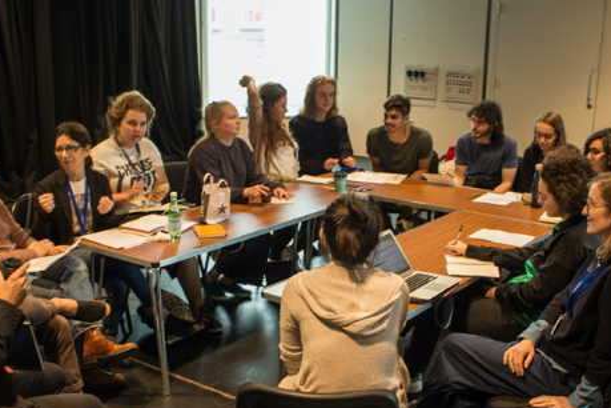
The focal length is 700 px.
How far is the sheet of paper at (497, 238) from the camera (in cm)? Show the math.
Edges: (473, 232), (529, 242)
Actual size ≈ 28.6 cm
Apparent size = √((529 - 473)² + (242 - 232)²) = 57 px
Depth = focal length · actual size / apparent size = 700 · 28.6 / 57 = 351.2 cm
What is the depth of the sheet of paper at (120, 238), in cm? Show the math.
Edges: (82, 236), (151, 239)
Actual size ≈ 32.6 cm
Apparent size = √((151 - 82)² + (239 - 236)²) = 69 px
Depth = focal length · actual size / apparent size = 700 · 32.6 / 69 = 330.7 cm
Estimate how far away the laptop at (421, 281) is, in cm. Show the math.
Edges: (379, 235), (452, 287)
Actual size ≈ 36.9 cm
Apparent size = √((452 - 379)² + (287 - 235)²) = 90 px
Depth = focal length · actual size / apparent size = 700 · 36.9 / 90 = 287.0 cm
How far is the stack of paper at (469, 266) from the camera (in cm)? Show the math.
Edges: (446, 264), (499, 270)
Actual size ≈ 23.4 cm
Apparent size = √((499 - 446)² + (270 - 264)²) = 53 px
Depth = focal length · actual size / apparent size = 700 · 23.4 / 53 = 309.1 cm
